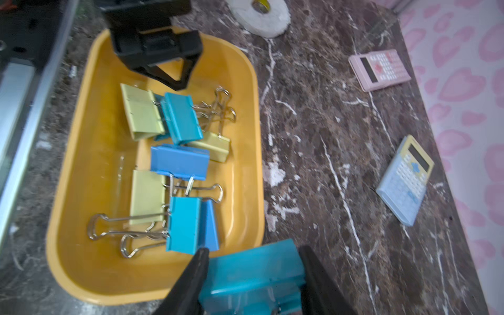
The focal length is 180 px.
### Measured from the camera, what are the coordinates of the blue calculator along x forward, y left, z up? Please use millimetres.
[320, -279, -45]

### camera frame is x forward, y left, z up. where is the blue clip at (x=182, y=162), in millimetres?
[186, 70, -4]

